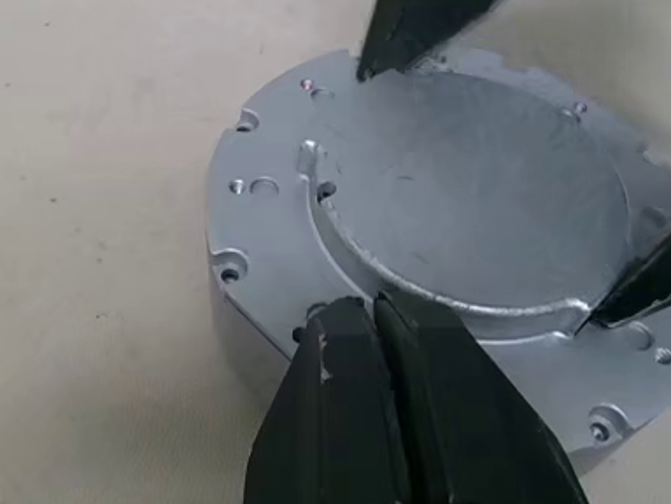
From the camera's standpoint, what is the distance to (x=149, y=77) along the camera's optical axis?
173mm

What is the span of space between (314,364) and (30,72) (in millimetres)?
131

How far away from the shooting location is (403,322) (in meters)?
0.092

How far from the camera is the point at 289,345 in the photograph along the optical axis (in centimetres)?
10.4

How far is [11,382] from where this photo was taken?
0.123 meters

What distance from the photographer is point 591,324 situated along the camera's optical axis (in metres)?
0.116

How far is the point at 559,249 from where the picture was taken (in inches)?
4.58

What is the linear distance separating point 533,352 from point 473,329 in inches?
0.41

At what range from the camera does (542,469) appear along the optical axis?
0.065 meters

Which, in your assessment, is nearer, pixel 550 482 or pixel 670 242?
pixel 550 482

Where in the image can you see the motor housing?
[256, 193]

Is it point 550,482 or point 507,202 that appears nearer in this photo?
point 550,482

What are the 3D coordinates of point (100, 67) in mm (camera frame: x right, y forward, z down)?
(-59, 173, -47)

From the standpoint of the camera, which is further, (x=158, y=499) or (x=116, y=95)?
(x=116, y=95)

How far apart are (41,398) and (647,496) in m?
0.108

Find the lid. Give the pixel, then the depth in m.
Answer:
(468, 193), 0.121 m

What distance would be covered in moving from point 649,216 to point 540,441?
71 millimetres

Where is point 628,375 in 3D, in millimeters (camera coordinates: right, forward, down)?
(46, 112, 20)

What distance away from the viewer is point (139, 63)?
176 millimetres
